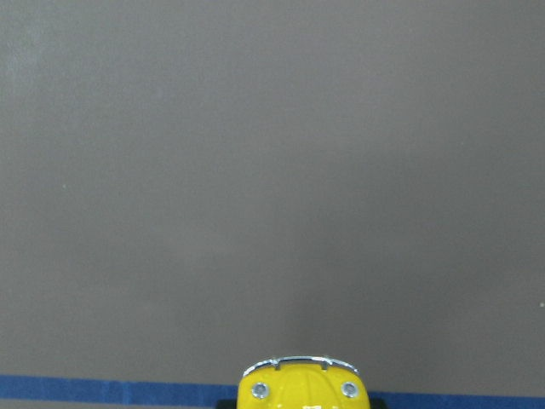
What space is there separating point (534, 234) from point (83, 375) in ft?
0.780

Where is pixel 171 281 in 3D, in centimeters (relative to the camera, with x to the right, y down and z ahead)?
(-4.9, 3.6, 19.1)

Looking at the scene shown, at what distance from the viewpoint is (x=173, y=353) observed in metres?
0.186

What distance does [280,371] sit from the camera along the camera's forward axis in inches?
5.61

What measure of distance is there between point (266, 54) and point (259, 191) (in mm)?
75

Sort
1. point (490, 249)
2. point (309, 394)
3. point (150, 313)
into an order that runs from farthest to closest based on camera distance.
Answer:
point (490, 249) → point (150, 313) → point (309, 394)

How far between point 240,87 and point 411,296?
13.9 cm

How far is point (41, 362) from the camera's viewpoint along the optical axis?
0.591 ft

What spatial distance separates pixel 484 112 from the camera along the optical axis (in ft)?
0.719

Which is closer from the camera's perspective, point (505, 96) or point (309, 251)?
point (309, 251)

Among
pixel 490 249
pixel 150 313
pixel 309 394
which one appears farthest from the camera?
pixel 490 249

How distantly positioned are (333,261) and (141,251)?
95mm

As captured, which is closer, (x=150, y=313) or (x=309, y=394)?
(x=309, y=394)

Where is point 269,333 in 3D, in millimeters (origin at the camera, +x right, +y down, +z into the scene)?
(-1, 62, 191)

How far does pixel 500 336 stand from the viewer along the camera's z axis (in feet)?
0.662

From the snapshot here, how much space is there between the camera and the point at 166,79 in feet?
0.672

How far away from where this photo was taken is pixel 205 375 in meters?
0.186

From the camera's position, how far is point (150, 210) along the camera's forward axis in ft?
0.639

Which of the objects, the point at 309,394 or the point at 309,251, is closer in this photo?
the point at 309,394

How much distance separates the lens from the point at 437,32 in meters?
0.223

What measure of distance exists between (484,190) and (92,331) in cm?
21.1

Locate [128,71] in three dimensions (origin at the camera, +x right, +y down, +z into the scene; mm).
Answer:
(-74, -70, 204)

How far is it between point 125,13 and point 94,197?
9.9 centimetres
